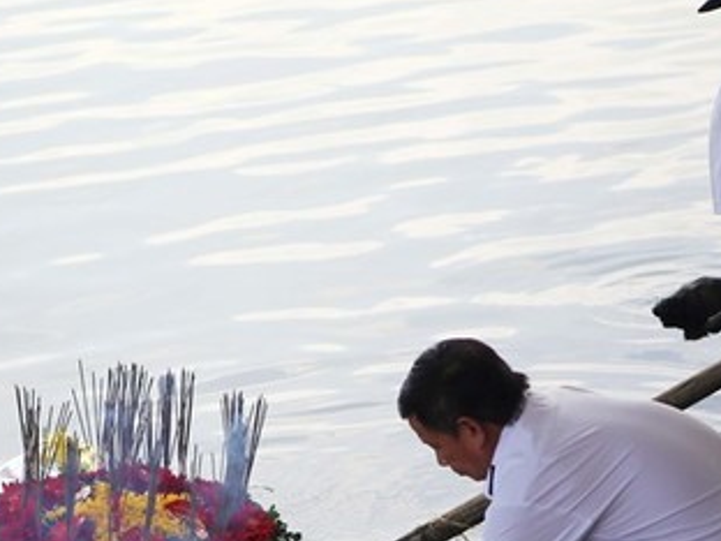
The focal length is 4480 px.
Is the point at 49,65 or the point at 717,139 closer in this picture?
the point at 717,139

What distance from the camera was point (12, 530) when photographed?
14140 millimetres

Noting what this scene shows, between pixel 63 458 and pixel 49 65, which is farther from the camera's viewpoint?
pixel 49 65

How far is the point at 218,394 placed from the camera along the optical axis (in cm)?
1916

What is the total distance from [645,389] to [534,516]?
8.66m

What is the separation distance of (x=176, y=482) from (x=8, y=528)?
628mm

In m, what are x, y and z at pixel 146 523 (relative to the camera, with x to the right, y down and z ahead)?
(-0.67, 0.79, 13.93)

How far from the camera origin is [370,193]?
2566 centimetres

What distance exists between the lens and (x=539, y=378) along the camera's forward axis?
19.0 m

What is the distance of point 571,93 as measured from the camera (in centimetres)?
3018

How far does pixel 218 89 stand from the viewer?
32.0 m

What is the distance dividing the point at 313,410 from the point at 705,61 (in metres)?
13.6

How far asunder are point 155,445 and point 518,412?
4.60m

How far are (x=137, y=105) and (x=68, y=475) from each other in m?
16.8

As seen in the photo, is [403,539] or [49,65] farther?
[49,65]

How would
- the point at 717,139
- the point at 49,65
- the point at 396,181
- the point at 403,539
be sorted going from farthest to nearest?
the point at 49,65, the point at 396,181, the point at 403,539, the point at 717,139

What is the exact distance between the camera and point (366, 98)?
99.6ft

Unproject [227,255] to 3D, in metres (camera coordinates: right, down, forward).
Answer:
(-0.70, -0.08, 23.64)

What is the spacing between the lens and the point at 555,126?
1120 inches

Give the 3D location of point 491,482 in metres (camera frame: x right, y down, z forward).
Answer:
(0.29, 0.47, 10.04)

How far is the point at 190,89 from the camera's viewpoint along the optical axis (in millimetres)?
32051

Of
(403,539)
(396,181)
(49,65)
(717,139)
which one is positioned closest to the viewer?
(717,139)

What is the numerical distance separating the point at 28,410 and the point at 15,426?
4.16 metres
